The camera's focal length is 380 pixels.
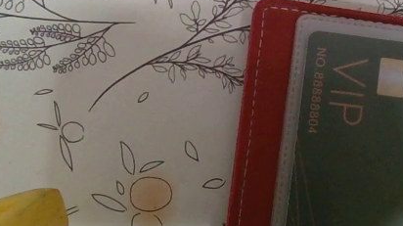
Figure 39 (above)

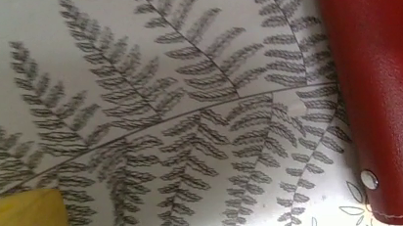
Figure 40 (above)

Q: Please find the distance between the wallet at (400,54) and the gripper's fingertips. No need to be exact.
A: Roughly 7 cm.
